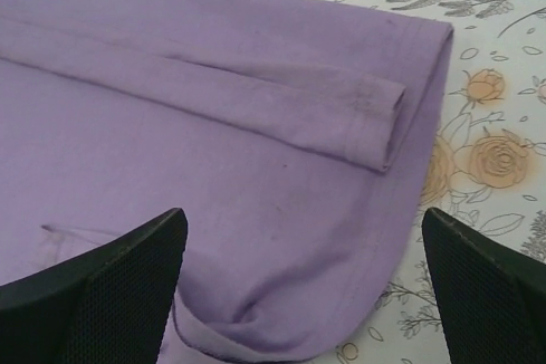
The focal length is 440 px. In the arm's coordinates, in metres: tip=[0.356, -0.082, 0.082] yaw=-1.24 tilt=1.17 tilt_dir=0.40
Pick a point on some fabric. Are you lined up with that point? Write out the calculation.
Fabric: pixel (270, 115)
Where the gripper would land, going straight down: (328, 241)
Gap right in the picture ≈ -0.028 m
Gap up in the picture ≈ 0.066 m
Picture right, in the arm's axes = (cos(yaw), sin(yaw)) = (cos(-1.24), sin(-1.24)) = (0.325, -0.946)
Picture up, in the arm's axes = (-sin(yaw), cos(yaw)) = (0.946, 0.325)
Move = gap right × picture right + gap up × picture up = -0.028 × (0.325, -0.946) + 0.066 × (0.946, 0.325) = (0.053, 0.048) m
Target = tip + move = (0.356, -0.082) + (0.053, 0.048) = (0.409, -0.034) m
Length of the move = √(0.053² + 0.048²) = 0.072 m
Lined up (within 0.02 m)? 0.072 ≥ 0.02, so no
